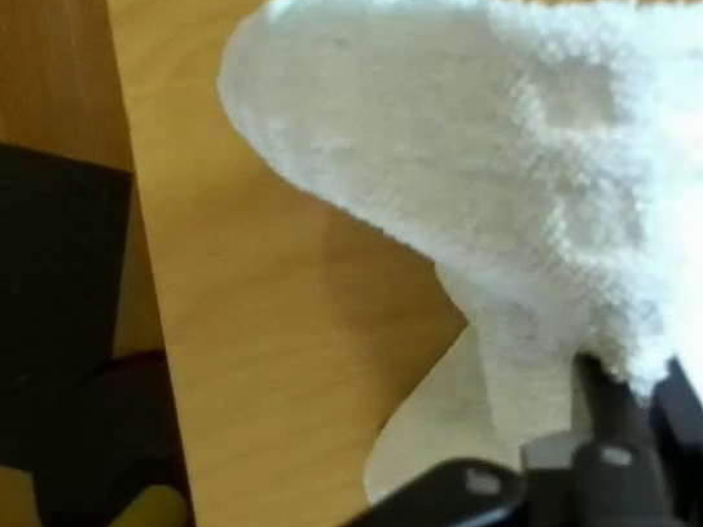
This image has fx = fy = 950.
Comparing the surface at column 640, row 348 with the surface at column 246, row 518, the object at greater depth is the surface at column 246, row 518.
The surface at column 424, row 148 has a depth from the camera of 6 in.
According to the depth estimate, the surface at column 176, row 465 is 44 in from the camera.
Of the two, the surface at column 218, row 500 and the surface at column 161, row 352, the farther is the surface at column 161, row 352.
